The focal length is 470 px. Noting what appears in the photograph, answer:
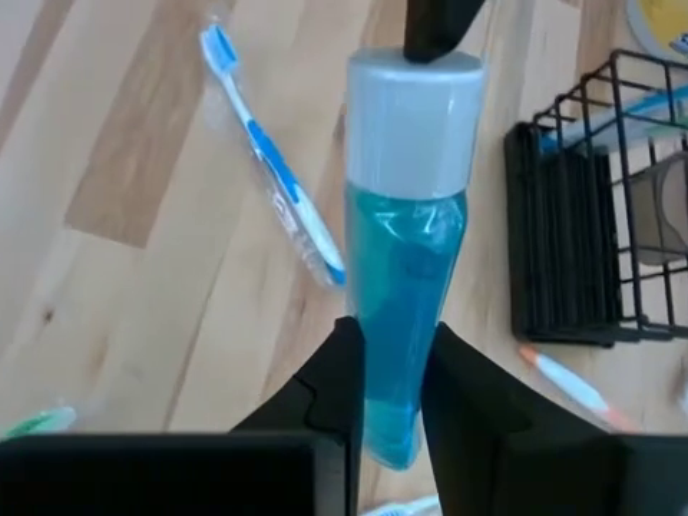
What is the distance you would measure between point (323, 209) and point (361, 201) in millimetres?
222

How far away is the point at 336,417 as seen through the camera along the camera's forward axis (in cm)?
6.3

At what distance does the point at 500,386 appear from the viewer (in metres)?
0.071

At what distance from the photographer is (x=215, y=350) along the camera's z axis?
0.863ft

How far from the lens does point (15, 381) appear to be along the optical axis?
0.237 metres

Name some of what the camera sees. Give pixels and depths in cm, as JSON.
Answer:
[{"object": "white cap", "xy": [413, 89], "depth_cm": 6.5}, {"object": "blue toothpaste tube", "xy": [393, 244], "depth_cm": 7.7}]

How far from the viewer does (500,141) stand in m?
0.340

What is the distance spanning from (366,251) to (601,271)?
0.855 feet

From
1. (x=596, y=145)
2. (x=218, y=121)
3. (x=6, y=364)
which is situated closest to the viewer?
(x=6, y=364)

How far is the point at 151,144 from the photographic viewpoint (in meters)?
0.280

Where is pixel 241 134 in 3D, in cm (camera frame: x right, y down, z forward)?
(-6.5, -7.8, 29.5)

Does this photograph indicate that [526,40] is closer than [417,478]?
No

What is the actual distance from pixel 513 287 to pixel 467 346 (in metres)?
0.242

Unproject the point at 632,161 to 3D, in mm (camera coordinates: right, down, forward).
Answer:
(231, -77, 367)

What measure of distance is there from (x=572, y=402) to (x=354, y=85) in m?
0.305

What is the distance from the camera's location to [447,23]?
0.204 feet

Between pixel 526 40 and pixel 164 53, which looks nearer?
pixel 164 53

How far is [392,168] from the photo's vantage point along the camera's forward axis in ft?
0.235
